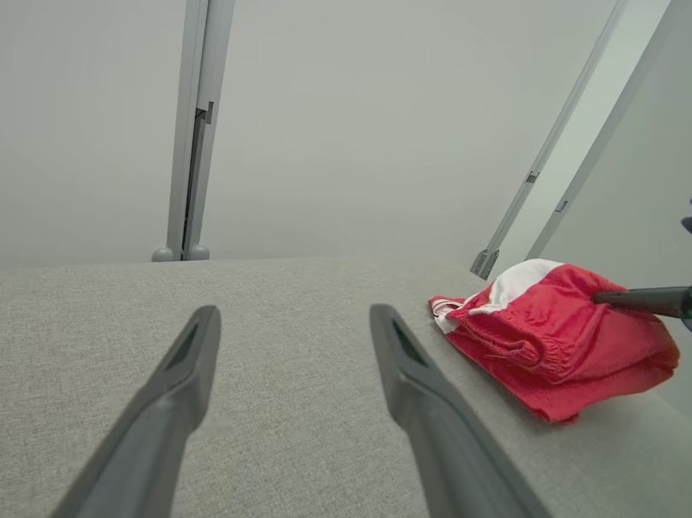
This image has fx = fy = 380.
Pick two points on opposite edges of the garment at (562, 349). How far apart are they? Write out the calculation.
True size ≈ 15.3 cm
Edge pixels: (527, 261), (585, 407)
Apparent size = sqrt((585 - 527)^2 + (407 - 261)^2) = 157 px
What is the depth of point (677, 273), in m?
0.844
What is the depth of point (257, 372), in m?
0.284
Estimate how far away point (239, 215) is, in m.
0.748
